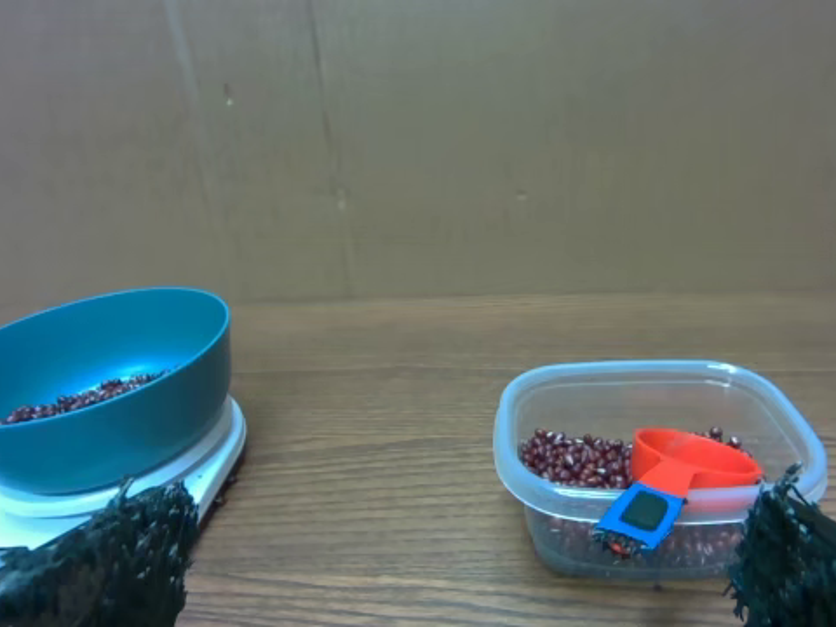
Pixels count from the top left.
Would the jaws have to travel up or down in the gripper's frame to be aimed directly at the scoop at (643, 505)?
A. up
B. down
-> B
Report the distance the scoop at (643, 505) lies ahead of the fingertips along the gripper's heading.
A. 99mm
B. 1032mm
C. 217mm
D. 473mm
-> A
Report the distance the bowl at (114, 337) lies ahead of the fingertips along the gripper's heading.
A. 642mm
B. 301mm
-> B
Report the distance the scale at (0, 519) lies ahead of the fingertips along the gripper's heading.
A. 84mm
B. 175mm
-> B
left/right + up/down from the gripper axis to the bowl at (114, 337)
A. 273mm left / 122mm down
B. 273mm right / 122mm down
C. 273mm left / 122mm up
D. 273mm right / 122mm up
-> A
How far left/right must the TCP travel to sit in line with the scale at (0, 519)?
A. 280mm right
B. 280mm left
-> B
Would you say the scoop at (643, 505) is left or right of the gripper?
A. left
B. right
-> B
